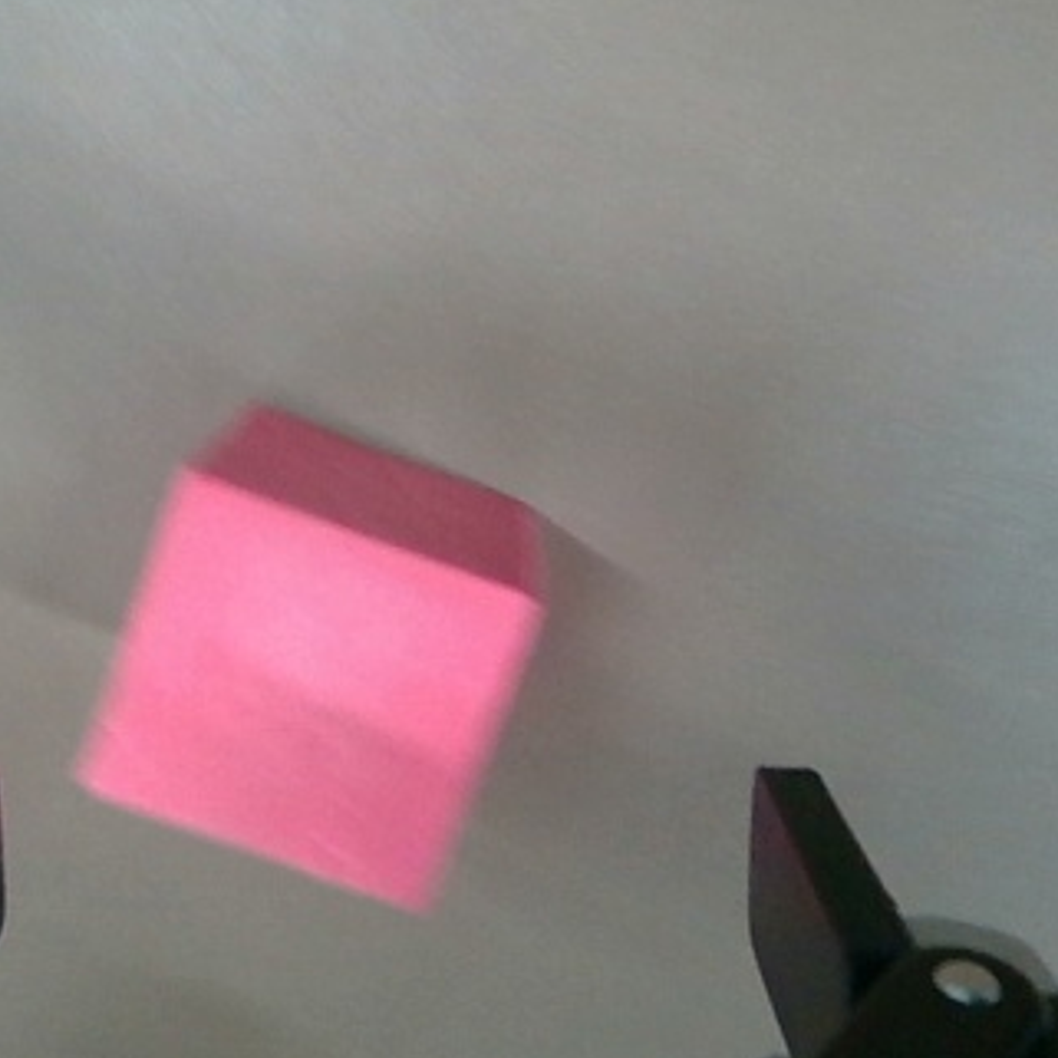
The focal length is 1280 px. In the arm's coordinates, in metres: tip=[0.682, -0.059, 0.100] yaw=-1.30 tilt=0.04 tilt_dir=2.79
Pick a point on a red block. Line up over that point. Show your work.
Red block: pixel (321, 690)
Going straight down, the gripper lands at: (399, 699)
Gap right in the picture ≈ -0.013 m
Gap up in the picture ≈ 0.002 m
Picture right, in the arm's axes = (cos(yaw), sin(yaw)) = (cos(-1.30), sin(-1.30)) = (0.267, -0.964)
Picture up, in the arm's axes = (-sin(yaw), cos(yaw)) = (0.964, 0.267)
Move = gap right × picture right + gap up × picture up = -0.013 × (0.267, -0.964) + 0.002 × (0.964, 0.267) = (-0.002, 0.013) m
New position = tip + move = (0.682, -0.059) + (-0.002, 0.013) = (0.680, -0.046) m
Distance to move = √((-0.002)² + 0.013²) = 0.013 m
Lined up to begin with (within 0.02 m)? 0.013 < 0.02, so yes
